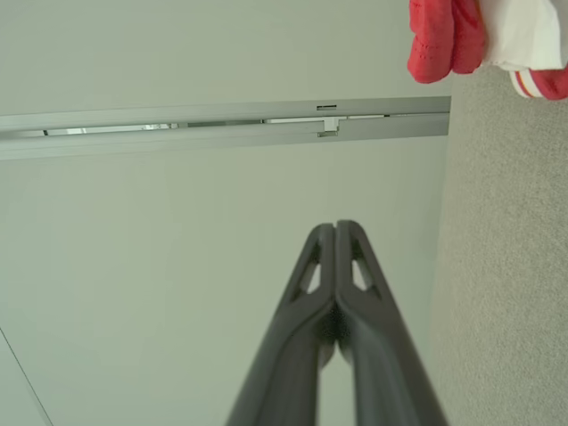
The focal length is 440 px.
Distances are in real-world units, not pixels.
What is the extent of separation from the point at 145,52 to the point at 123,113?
10.6 cm

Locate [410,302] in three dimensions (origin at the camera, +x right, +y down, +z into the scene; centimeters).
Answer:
(26.9, 18.9, 91.2)

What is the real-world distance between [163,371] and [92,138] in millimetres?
540

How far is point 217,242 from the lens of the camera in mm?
843

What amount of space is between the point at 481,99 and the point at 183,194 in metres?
0.610

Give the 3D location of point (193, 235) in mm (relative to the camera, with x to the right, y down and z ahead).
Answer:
(-165, 42, 835)

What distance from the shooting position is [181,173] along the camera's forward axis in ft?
2.541

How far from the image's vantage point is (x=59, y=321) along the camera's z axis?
3.024 ft

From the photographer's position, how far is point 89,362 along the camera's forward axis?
0.979m

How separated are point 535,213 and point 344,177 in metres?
0.574

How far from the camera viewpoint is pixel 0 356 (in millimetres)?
948

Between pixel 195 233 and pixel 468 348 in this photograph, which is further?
pixel 195 233

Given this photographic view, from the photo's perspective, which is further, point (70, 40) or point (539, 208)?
point (70, 40)

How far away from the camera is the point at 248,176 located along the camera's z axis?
0.784m

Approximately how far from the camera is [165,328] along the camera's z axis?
3.071 ft

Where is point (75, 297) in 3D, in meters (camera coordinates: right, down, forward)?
(-0.405, 0.164, 0.893)

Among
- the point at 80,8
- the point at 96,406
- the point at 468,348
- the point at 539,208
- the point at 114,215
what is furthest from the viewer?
the point at 96,406

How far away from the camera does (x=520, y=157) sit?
22.2cm

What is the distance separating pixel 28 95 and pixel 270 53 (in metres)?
0.388

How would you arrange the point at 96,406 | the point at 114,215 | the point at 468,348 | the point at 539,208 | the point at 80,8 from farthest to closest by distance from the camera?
the point at 96,406, the point at 114,215, the point at 80,8, the point at 468,348, the point at 539,208

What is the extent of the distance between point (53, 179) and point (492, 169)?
0.732m

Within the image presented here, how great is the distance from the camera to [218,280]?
2.905 feet
